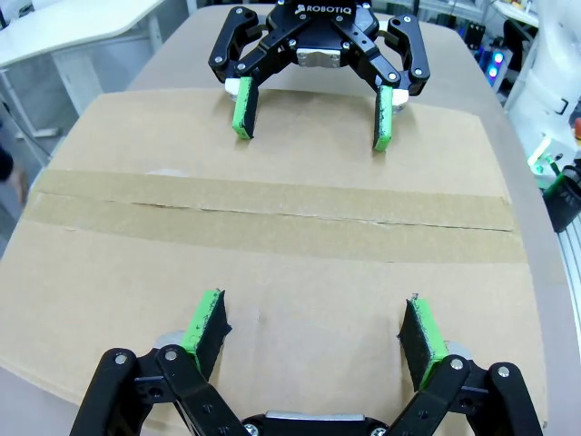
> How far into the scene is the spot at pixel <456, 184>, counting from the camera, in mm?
197 mm.
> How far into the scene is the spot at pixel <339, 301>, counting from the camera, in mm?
158 mm.
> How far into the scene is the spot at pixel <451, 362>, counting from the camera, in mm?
90 mm.
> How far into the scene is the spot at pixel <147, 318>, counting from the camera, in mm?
152 mm.
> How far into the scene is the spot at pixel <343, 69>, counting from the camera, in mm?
461 mm.
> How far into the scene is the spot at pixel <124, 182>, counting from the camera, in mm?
200 mm.
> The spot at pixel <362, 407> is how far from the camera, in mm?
126 mm.
